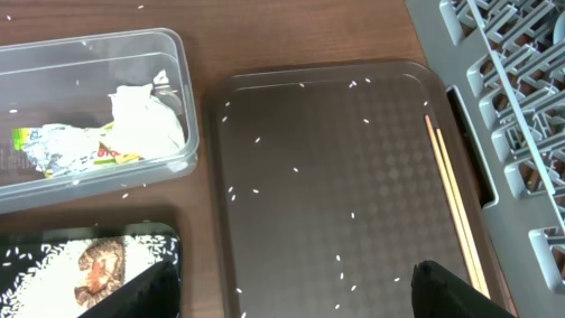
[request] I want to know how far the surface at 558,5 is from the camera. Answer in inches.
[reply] Approx. 19.6 in.
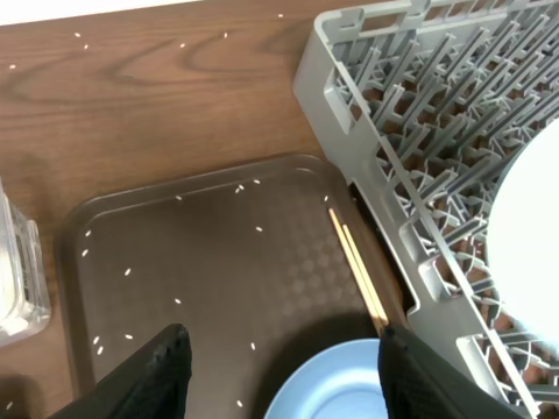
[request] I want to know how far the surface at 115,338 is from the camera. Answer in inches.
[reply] Approx. 13.3 in.
